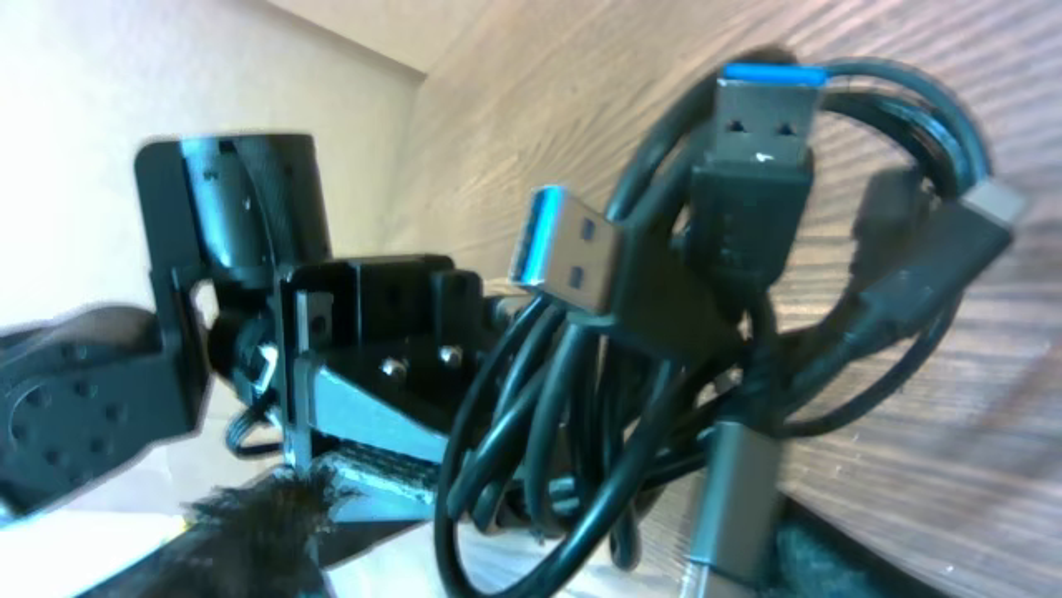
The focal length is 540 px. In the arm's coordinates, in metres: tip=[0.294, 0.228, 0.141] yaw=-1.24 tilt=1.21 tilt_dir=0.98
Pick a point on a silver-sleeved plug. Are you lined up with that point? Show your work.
Silver-sleeved plug: pixel (730, 497)
Going straight down, the gripper lands at: (937, 512)
Gap right in the picture ≈ 0.030 m (as if seen from straight overhead; perspective puts the point's pixel left of the landing spot)
Gap up in the picture ≈ -0.001 m
Picture right, in the arm's axes = (cos(yaw), sin(yaw)) = (cos(-1.24), sin(-1.24)) = (0.325, -0.946)
Picture up, in the arm's axes = (-sin(yaw), cos(yaw)) = (0.946, 0.325)
Move = gap right × picture right + gap up × picture up = 0.030 × (0.325, -0.946) + (-0.001) × (0.946, 0.325) = (0.009, -0.029) m
New position = tip + move = (0.294, 0.228) + (0.009, -0.029) = (0.303, 0.199) m
Distance to move = √(0.009² + (-0.029)²) = 0.030 m
Lined up (within 0.02 m)? 0.030 ≥ 0.02, so no
